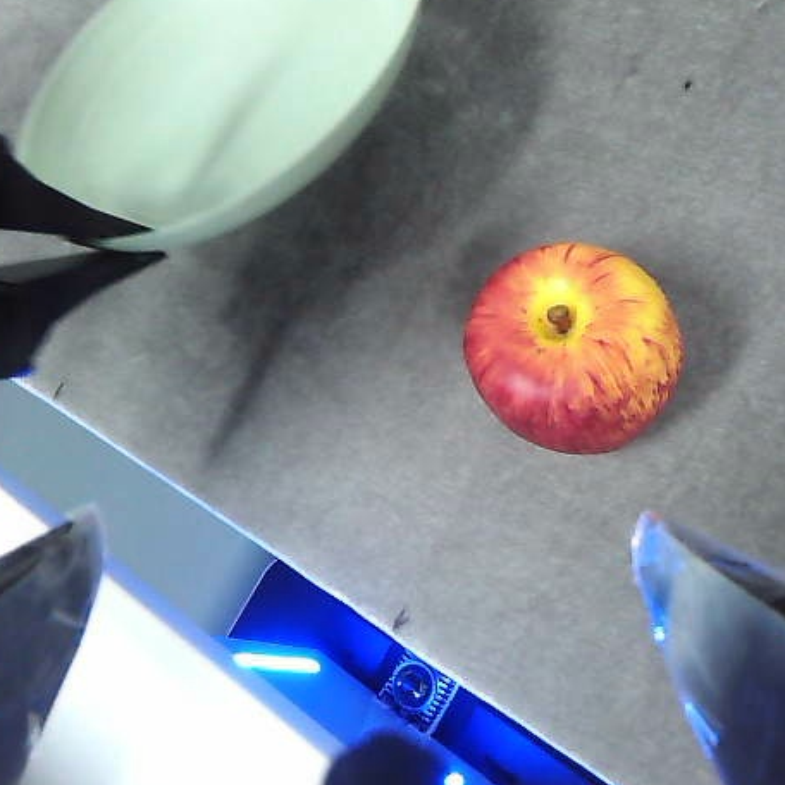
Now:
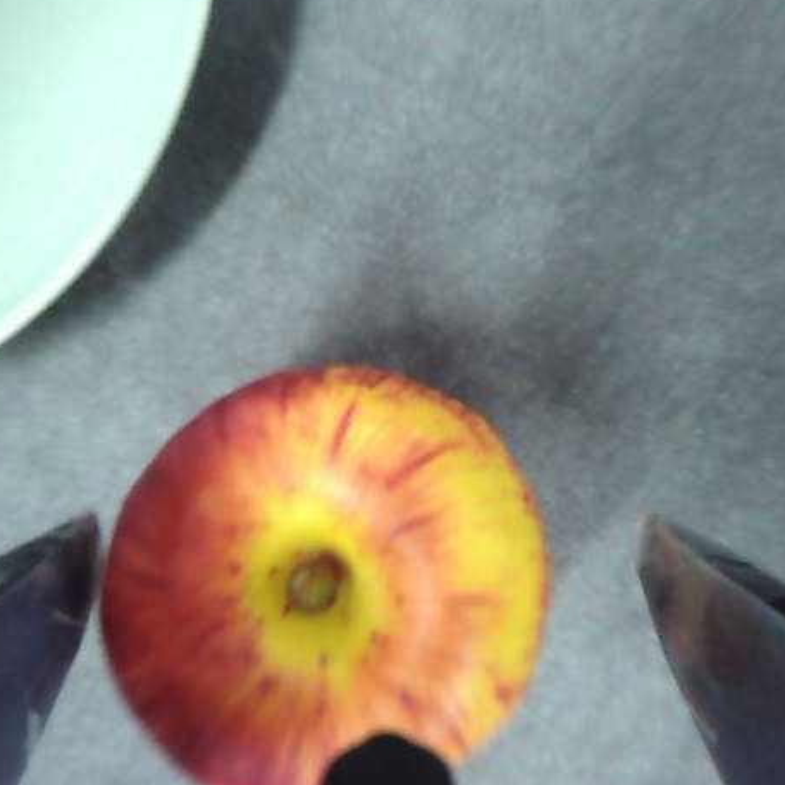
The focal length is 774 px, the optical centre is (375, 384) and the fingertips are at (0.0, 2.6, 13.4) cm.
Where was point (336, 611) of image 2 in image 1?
[569, 329]
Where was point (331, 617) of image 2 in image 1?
[567, 332]
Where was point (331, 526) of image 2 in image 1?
[565, 291]
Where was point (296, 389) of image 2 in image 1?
[548, 246]
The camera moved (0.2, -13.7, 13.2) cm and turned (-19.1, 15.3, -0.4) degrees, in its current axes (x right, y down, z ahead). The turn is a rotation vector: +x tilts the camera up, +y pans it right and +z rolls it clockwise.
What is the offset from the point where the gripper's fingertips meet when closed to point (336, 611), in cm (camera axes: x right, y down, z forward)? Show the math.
Match in image 1: (569, 329)
Lens distortion: small
With the camera's turn undone = (569, 329) rotated by (19.1, -15.3, 0.4) degrees = (365, 58)
Parallax in y = 58 - 611 = -553 px
Pixels from centre = 58 - 384 = -326 px
Depth = (focal length × move down - pixels from centre × move ahead) / parallax = (774 × (-13.7) - (-326) × 13.2) / (-553) = (-10603.8 - (-4303.2)) / (-553) = -6300.6 / (-553) = 11.4 cm
Right of the camera = (x - centre x) × depth / focal length = (336 - 375) × 11.4 / 774 = -0.6 cm
Down from the camera = (y - centre y) × depth / focal length = (611 - 384) × 11.4 / 774 = 3.3 cm
From the fingertips = (right, down, depth) - fingertips = (-0.6, 3.3, 11.4) - (0.0, 2.6, 13.4) = (-0.6, 0.7, -2.0) cm
If I closed now, would that point be between the fingertips? yes
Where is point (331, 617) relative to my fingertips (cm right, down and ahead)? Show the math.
Match in image 1: (567, 332)
Lens distortion: small
With the camera's turn undone = (567, 332) rotated by (19.1, -15.3, 0.4) degrees = (363, 62)
Parallax in y = 62 - 617 = -555 px
Pixels from centre = 62 - 384 = -322 px
Depth = (focal length × move down - pixels from centre × move ahead) / parallax = (774 × (-13.7) - (-322) × 13.2) / (-555) = (-10603.8 - (-4250.4)) / (-555) = -6353.4 / (-555) = 11.4 cm
Right of the camera = (x - centre x) × depth / focal length = (331 - 375) × 11.4 / 774 = -0.6 cm
Down from the camera = (y - centre y) × depth / focal length = (617 - 384) × 11.4 / 774 = 3.4 cm
From the fingertips = (right, down, depth) - fingertips = (-0.6, 3.4, 11.4) - (0.0, 2.6, 13.4) = (-0.6, 0.8, -2.0) cm
If I closed now, would that point be between the fingertips? yes
